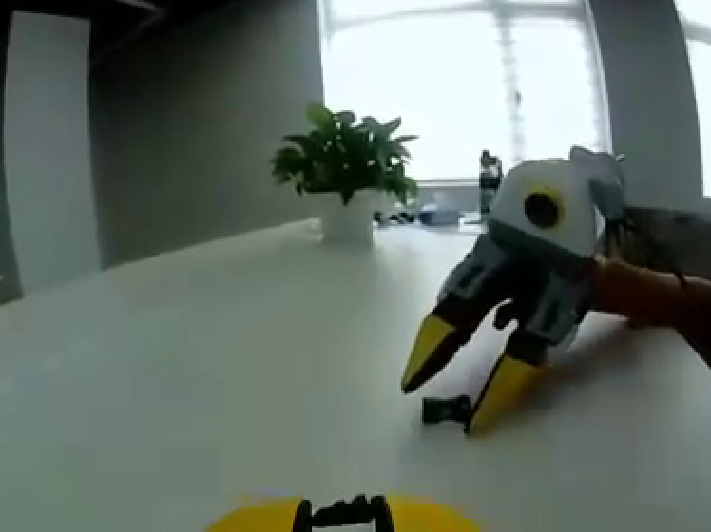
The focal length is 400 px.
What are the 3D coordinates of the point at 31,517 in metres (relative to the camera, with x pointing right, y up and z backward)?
(-0.158, -0.119, -0.119)

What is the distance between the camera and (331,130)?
1099 millimetres

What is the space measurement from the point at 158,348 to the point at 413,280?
0.367 metres

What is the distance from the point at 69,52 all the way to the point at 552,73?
361.7 centimetres

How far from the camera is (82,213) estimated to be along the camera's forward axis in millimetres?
2743

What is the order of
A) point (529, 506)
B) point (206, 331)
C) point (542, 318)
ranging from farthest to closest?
point (206, 331) > point (542, 318) > point (529, 506)

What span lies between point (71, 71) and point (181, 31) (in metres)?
1.016

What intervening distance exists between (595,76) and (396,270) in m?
2.415

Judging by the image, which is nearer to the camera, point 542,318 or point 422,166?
point 542,318

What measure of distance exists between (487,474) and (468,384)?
0.329 feet

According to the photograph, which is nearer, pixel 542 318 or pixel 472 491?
pixel 472 491

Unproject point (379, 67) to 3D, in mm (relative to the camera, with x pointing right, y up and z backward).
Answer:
(182, 1398, -2592)

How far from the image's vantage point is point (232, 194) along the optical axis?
299.7cm

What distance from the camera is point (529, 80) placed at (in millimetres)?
2259

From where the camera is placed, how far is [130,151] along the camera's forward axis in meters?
3.205

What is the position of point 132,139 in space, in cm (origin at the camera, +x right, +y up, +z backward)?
(-201.4, 121.8, -318.0)

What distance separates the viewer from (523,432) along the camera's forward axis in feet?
0.660

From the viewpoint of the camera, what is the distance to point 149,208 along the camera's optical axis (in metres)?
3.241

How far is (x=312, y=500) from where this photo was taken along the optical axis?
157mm

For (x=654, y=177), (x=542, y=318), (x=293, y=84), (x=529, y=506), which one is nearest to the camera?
(x=529, y=506)

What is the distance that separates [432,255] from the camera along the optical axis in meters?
0.795

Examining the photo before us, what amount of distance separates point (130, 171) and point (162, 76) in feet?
3.034
